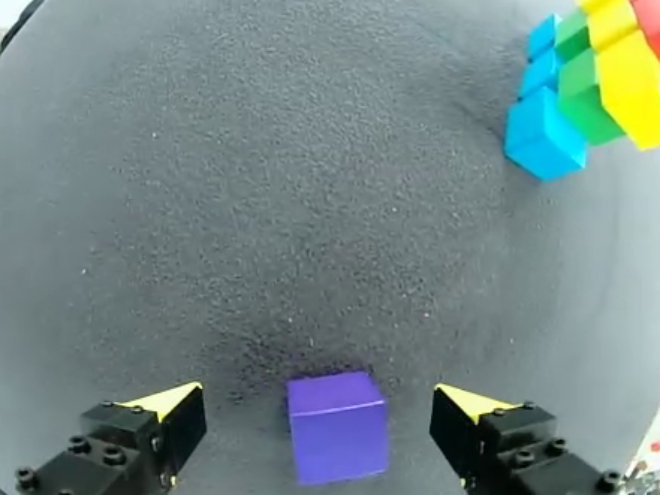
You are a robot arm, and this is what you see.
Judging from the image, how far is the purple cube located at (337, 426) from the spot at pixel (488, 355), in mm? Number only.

82

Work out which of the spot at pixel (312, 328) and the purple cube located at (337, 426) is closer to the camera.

purple cube located at (337, 426)

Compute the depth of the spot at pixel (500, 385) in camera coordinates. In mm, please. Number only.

127

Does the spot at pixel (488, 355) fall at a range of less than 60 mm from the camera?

No.

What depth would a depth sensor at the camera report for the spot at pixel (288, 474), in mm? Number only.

111

